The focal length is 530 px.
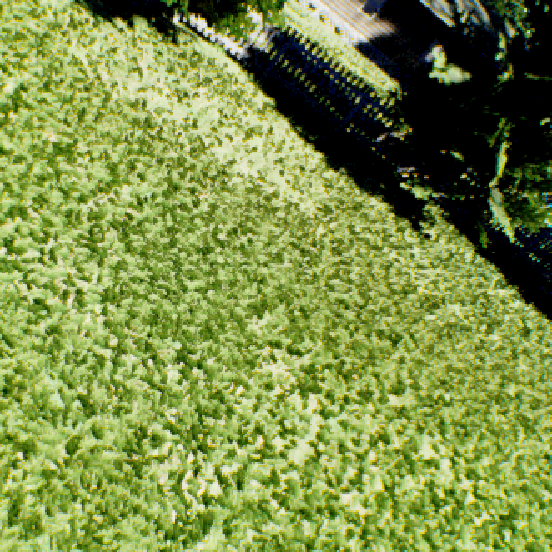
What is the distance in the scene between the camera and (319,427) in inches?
202

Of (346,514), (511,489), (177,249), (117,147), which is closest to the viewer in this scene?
(346,514)

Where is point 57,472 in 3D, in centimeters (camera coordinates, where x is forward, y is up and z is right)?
(294, -115, -128)

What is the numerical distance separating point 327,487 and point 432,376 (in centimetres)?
326

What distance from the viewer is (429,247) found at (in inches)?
485

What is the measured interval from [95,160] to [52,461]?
3463 millimetres

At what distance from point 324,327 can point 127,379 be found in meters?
3.06

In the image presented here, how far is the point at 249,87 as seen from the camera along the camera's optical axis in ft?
39.1

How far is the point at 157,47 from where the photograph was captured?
9.63 metres

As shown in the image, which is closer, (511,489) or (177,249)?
(177,249)

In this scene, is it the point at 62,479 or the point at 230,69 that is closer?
the point at 62,479

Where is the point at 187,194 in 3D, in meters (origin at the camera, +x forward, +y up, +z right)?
(6.50, 1.01, -1.13)

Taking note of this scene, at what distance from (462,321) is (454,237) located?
4920mm

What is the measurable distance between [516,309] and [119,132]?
34.5 feet

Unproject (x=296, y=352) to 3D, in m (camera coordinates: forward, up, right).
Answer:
(5.71, -0.80, 0.16)

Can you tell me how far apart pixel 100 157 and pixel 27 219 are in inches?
67.2

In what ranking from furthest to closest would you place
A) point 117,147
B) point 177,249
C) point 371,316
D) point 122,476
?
point 371,316, point 117,147, point 177,249, point 122,476

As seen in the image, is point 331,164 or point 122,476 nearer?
point 122,476

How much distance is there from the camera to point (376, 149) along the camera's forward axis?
43.6 ft

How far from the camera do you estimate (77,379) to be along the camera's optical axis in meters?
3.49

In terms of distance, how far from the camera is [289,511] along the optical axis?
13.5 feet

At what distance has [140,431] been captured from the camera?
11.9ft

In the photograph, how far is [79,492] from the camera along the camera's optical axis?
296 cm
